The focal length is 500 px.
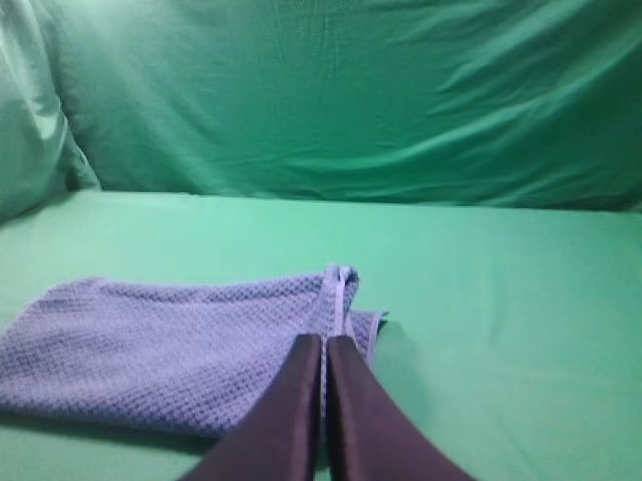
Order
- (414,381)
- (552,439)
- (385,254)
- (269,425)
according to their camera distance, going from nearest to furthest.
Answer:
(269,425) → (552,439) → (414,381) → (385,254)

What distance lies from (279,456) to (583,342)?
0.494 metres

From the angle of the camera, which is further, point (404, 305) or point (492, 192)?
point (492, 192)

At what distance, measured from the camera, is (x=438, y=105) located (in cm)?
74.4

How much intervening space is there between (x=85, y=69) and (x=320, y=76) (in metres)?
0.467

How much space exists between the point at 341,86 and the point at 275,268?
314mm

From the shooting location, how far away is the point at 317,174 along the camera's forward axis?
2.881ft

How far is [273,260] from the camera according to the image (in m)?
0.699

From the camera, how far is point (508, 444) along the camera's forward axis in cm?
39.7

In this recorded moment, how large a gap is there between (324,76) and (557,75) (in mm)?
334

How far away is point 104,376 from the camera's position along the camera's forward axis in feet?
1.644

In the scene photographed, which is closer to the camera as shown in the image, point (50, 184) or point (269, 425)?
point (269, 425)

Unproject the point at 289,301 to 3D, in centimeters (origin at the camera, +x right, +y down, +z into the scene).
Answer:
(-3.2, 7.7, 52.8)

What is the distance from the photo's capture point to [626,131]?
664 millimetres

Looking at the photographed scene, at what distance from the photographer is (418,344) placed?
1.673 feet

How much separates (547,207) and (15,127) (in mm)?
909

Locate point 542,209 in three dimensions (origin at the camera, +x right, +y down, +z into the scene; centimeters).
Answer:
(33.6, -2.8, 75.3)

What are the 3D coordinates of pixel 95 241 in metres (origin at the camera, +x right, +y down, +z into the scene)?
(-0.375, 0.021, 0.836)

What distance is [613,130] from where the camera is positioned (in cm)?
66.9

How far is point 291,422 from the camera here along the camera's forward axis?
0.081 m

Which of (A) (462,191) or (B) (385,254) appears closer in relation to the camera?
(B) (385,254)

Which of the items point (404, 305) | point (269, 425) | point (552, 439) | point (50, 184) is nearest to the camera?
point (269, 425)

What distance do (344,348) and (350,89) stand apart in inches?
28.34
